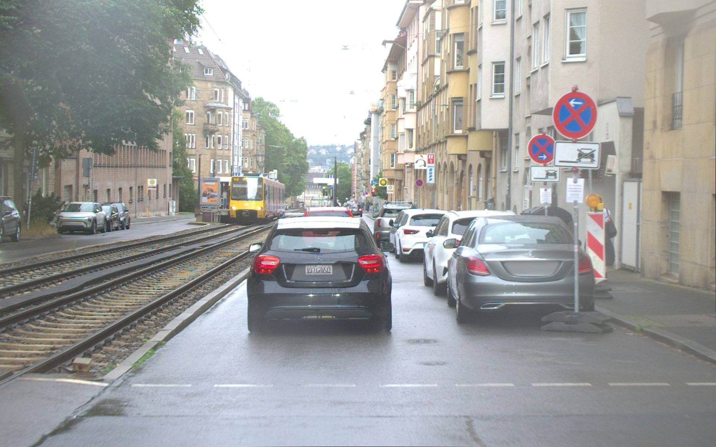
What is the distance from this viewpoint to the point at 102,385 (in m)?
10.9

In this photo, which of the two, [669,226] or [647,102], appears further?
[647,102]

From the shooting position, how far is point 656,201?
85.0 feet

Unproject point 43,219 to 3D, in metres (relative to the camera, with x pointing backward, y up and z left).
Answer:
(-52.36, -0.02, 12.80)

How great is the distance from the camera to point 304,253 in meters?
14.9

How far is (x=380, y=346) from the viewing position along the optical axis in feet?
48.1

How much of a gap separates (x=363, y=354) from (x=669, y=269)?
11.6 metres

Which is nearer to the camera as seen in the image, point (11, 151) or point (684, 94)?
point (684, 94)

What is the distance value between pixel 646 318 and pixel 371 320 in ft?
13.5

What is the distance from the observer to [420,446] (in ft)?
27.2

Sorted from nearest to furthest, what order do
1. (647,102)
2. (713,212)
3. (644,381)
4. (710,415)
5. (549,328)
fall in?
(710,415), (644,381), (549,328), (713,212), (647,102)

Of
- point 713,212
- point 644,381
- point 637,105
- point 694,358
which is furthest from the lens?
point 637,105

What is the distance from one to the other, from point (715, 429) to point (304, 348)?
6.33 meters

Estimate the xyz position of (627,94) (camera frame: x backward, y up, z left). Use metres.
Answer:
(-31.34, 3.03, -6.67)

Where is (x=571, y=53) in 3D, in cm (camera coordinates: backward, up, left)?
(-3207, 413, -543)

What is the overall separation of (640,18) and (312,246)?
18.8 m

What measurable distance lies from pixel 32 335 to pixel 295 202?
4121 millimetres

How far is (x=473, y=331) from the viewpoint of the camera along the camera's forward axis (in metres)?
15.7

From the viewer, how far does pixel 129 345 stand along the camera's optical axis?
49.8 ft

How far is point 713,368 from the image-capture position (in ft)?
40.1

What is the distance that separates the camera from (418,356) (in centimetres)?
1321

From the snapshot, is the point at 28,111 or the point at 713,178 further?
the point at 28,111

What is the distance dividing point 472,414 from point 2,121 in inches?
2171
